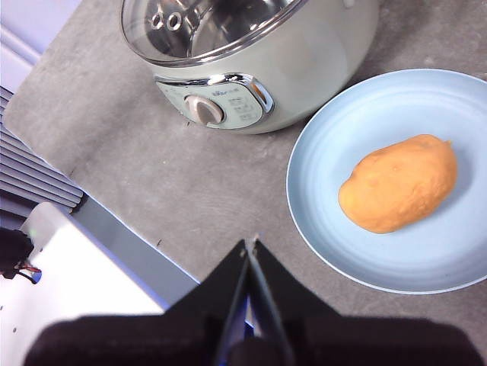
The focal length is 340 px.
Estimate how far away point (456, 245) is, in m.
0.268
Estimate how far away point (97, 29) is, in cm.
66.3
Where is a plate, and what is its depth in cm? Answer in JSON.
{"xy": [320, 168], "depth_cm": 34.0}
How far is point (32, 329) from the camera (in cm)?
43.1
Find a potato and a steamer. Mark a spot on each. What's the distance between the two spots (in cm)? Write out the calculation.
Potato: pixel (399, 184), depth ≈ 25.2 cm
Steamer: pixel (305, 62), depth ≈ 29.4 cm
Difference across the image ≈ 12.1 cm
Depth difference = 29.4 − 25.2 = 4.2 cm
Straight-line distance = √(difference across the image² + depth difference²) = √(12.1² + 4.2²) = 12.8 cm
